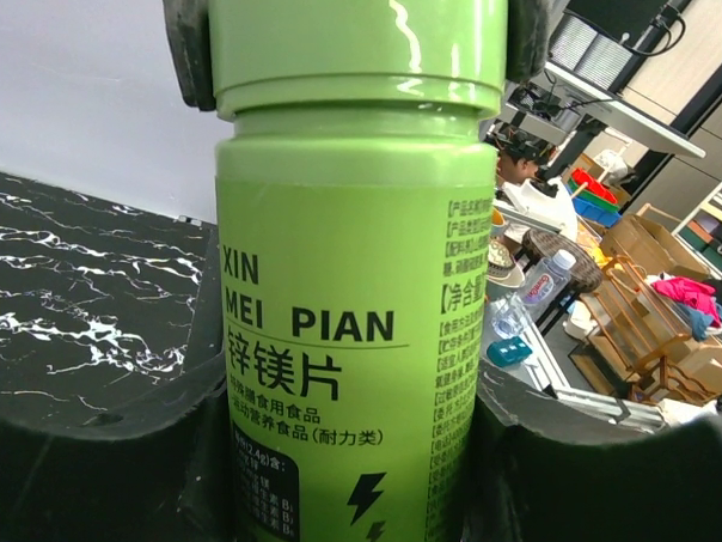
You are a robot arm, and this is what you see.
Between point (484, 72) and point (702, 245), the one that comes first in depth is point (484, 72).
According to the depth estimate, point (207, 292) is 61.8 cm from the camera.
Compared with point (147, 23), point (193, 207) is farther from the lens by 16.8 cm.
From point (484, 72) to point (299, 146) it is 3.0 cm.
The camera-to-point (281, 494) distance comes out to 6.0 cm.
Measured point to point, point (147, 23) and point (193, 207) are 27.5 cm apart.
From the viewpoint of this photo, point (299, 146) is 6.4 cm away.
